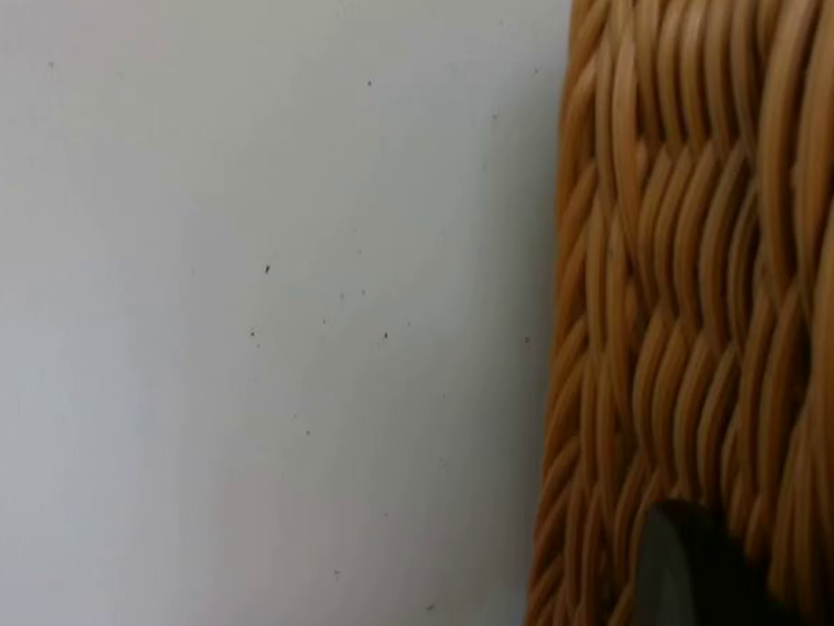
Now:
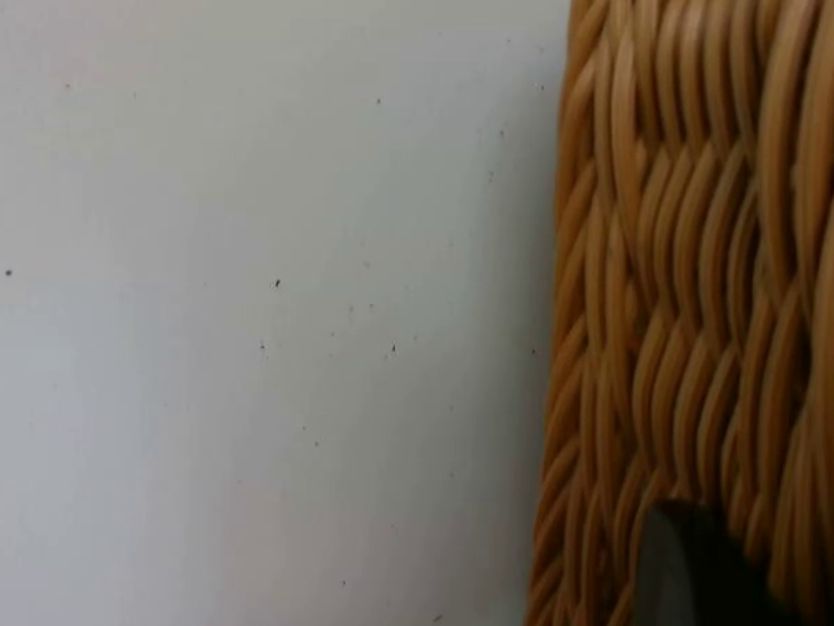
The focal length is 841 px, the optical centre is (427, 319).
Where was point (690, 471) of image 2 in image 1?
moved
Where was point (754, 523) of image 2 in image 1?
on the gripper
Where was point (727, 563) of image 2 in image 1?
on the gripper
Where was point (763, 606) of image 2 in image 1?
on the gripper
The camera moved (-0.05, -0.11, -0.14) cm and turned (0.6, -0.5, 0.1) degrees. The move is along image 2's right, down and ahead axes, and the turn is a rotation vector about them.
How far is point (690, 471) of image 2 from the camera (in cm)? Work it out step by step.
Same point in image 1: it moved, so can't triangulate
Depth by eye ≈ 12.4 cm
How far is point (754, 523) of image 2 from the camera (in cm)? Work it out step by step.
Same point in image 1: it moves with the camera, so can't triangulate
Depth by eye ≈ 10.8 cm
